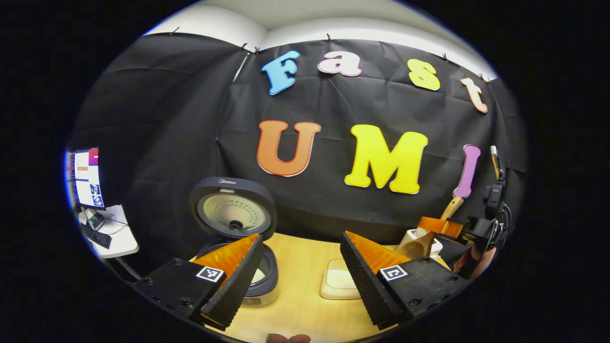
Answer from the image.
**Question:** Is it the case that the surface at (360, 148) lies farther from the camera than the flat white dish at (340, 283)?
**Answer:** Yes

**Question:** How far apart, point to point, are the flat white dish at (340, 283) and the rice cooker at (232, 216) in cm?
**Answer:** 39.4 centimetres

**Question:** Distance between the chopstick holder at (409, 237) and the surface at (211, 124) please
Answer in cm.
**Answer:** 117.9 centimetres

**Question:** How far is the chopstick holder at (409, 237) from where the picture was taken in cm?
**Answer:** 47.1 centimetres

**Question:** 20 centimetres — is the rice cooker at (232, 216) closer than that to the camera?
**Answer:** No

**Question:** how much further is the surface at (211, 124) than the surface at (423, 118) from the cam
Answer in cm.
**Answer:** 27.4 centimetres

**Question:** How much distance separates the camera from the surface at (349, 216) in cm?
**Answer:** 60.8 centimetres

